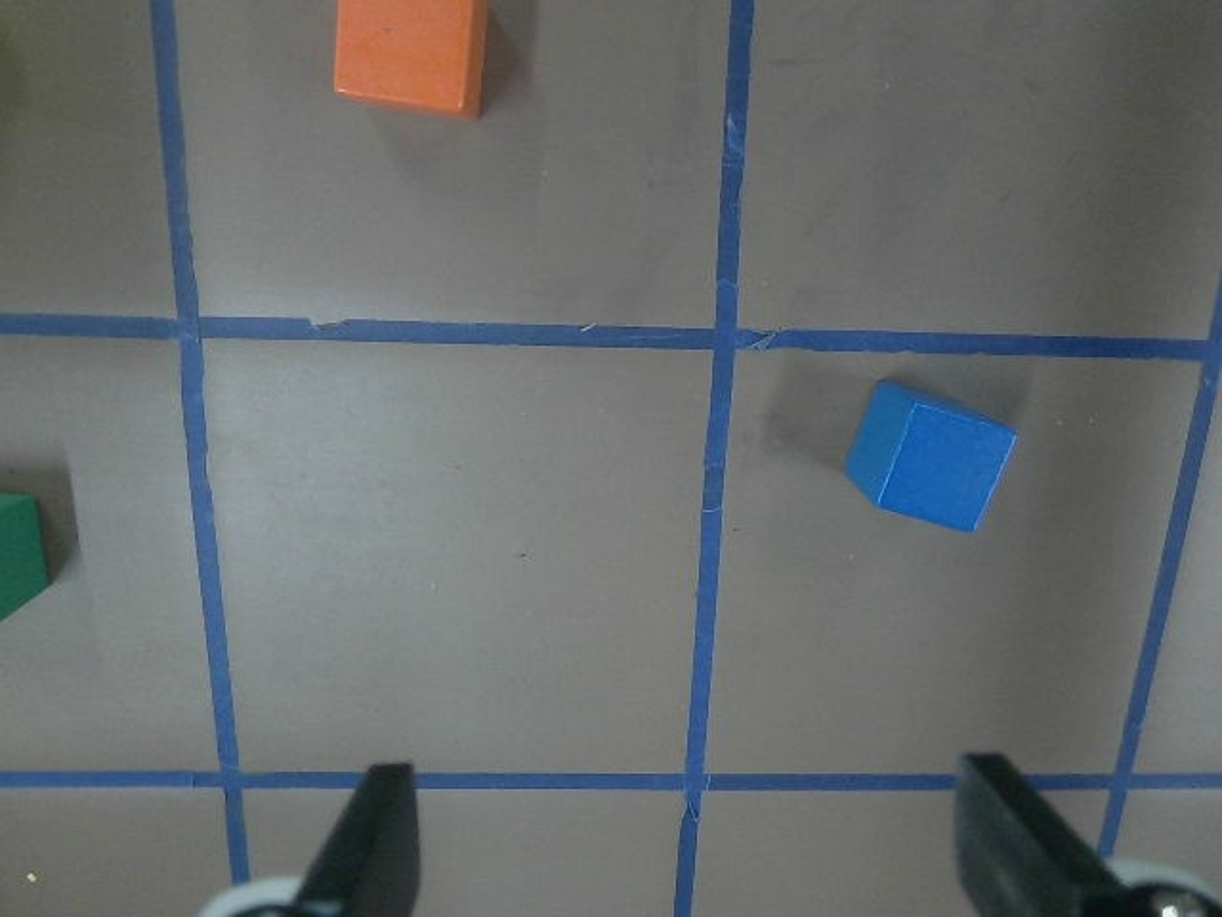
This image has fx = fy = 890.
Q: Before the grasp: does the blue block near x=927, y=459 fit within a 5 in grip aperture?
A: yes
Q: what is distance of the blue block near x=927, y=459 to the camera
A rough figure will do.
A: around 38 cm
